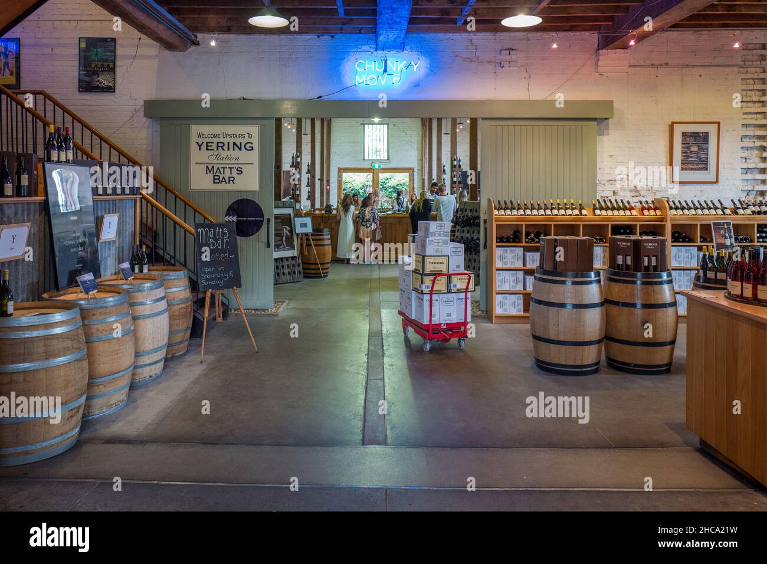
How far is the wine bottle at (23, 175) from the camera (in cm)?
429.3
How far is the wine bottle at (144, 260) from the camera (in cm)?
541.8
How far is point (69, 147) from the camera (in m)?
5.480
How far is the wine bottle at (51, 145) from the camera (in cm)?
504.5
